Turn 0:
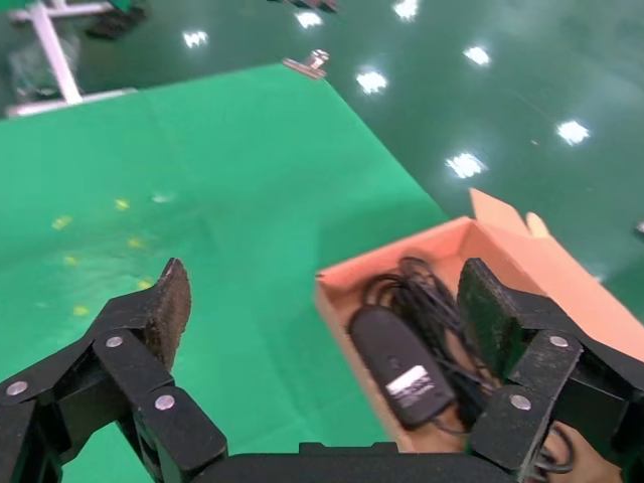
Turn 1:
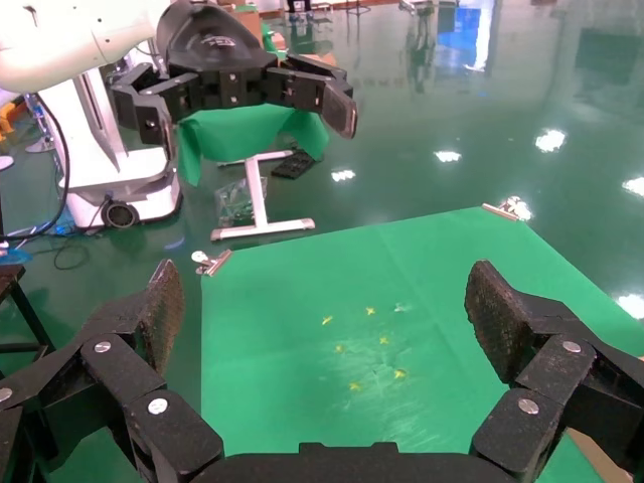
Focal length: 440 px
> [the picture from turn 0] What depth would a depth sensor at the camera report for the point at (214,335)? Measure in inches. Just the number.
15.9
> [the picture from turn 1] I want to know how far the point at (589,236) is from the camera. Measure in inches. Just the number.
75.3
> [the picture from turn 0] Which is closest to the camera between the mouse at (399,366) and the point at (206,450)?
point at (206,450)
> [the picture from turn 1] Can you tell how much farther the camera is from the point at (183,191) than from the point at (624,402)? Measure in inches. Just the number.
106.6
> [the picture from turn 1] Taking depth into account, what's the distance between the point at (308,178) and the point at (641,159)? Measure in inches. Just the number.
69.7
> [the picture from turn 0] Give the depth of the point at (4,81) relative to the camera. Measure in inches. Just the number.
76.7
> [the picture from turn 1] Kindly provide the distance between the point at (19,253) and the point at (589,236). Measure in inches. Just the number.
105.8
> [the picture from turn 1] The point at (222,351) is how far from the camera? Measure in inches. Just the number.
24.3
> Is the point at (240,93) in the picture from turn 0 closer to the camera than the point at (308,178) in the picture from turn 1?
Yes.
